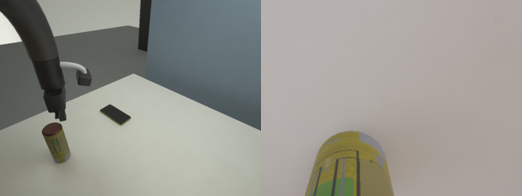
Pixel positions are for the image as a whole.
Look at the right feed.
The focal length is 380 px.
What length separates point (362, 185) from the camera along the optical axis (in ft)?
0.595

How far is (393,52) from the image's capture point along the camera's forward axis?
26.6cm

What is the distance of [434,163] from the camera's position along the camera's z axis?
0.935 feet

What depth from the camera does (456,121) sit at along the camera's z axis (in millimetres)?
280

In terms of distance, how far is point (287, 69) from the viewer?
0.857 feet

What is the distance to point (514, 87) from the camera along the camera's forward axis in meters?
0.278

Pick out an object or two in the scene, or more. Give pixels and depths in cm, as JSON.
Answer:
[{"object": "can", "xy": [345, 195], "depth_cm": 16.8}]

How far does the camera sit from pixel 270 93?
26.3cm

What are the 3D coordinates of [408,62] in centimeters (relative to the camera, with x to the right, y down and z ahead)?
(1.1, -2.4, 26.8)

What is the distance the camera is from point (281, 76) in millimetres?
262

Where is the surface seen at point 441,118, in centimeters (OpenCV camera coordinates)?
(3.6, 1.6, 27.8)
